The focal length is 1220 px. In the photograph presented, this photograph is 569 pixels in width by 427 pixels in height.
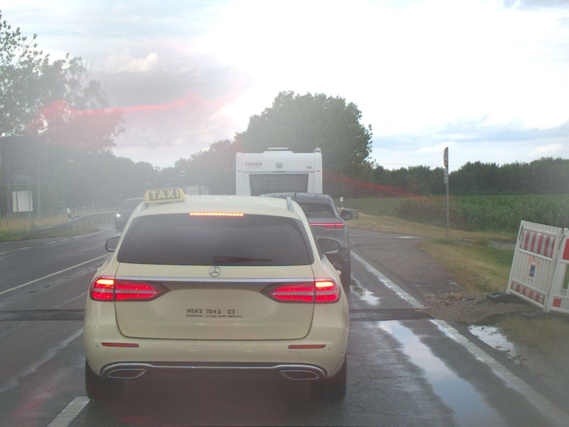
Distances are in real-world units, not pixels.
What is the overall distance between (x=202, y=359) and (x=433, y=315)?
8.09m

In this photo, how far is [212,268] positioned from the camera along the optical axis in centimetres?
758

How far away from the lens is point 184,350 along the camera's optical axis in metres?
7.56

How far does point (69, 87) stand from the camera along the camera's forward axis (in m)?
77.7

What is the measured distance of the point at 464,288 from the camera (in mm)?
20183

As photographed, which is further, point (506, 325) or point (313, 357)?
point (506, 325)

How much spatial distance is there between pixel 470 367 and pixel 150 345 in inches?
149

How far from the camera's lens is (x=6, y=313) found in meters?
15.7

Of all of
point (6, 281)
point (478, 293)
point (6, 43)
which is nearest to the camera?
point (478, 293)

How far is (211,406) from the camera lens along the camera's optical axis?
7585 mm

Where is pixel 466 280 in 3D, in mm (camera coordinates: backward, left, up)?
(-21592, -3208, -1185)

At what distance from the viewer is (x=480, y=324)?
14530 mm

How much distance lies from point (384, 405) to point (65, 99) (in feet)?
192

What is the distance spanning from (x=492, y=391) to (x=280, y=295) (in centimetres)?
251

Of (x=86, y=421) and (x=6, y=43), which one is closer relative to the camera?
(x=86, y=421)

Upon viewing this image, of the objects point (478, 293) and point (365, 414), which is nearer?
point (365, 414)

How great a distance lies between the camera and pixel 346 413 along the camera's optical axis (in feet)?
26.5

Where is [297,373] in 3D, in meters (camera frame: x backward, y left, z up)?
(-7.54, -0.08, -0.98)

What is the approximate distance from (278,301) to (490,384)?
9.10 ft

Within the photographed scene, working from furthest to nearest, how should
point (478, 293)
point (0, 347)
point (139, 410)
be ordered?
point (478, 293)
point (0, 347)
point (139, 410)

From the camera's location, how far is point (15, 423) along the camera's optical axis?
26.3 ft

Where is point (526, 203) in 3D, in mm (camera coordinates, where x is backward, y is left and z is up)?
(-53541, -10621, 456)

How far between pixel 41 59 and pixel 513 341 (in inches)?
2144
